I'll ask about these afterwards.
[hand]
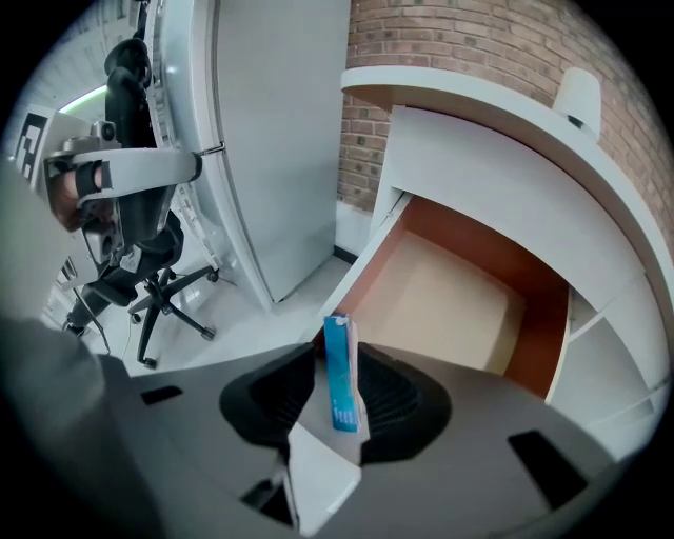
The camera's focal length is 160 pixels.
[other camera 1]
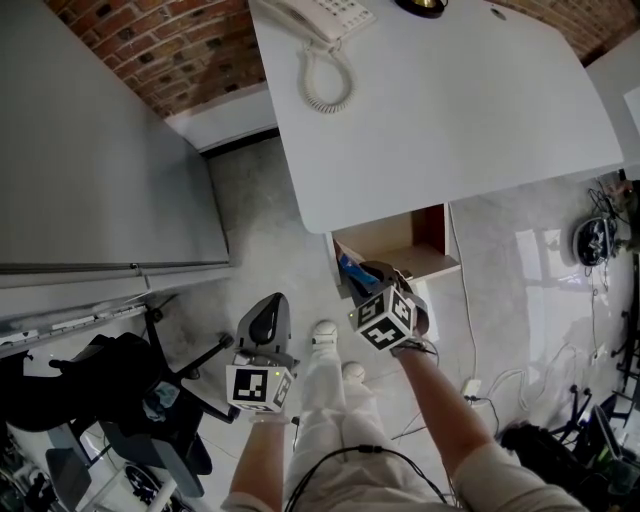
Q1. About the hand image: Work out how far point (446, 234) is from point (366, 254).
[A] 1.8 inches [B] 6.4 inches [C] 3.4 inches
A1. [B]

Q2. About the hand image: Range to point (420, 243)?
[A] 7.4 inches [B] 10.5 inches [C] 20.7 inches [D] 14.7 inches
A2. [B]

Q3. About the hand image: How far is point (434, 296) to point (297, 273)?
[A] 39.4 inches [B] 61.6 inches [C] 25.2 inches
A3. [C]

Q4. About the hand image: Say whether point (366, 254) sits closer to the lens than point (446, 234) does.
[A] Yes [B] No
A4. [A]

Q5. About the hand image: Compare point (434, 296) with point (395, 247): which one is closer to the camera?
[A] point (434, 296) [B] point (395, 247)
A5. [A]

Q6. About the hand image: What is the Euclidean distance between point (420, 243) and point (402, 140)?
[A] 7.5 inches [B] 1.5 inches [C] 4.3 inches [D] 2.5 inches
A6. [A]

